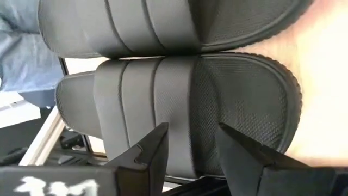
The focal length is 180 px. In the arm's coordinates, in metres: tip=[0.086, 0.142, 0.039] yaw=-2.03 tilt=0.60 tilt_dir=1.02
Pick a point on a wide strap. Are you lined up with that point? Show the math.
Wide strap: at (141, 82)
Spot straight below the gripper: (207, 116)
Gap right in the picture ~ -0.043 m
Gap up in the picture ~ 0.023 m
Picture right, in the arm's axes = (cos(yaw), sin(yaw)) = (cos(-2.03), sin(-2.03)) = (-0.443, -0.896)
Picture up, in the arm's axes = (-sin(yaw), cos(yaw)) = (0.896, -0.443)
Move = gap right * picture right + gap up * picture up = -0.043 * (-0.443, -0.896) + 0.023 * (0.896, -0.443) = (0.040, 0.028) m
Target = tip + move = (0.086, 0.142) + (0.040, 0.028) = (0.126, 0.170) m
Distance to move = sqrt(0.040**2 + 0.028**2) = 0.049 m
Lined up (within 0.02 m)? 0.049 >= 0.02, so no
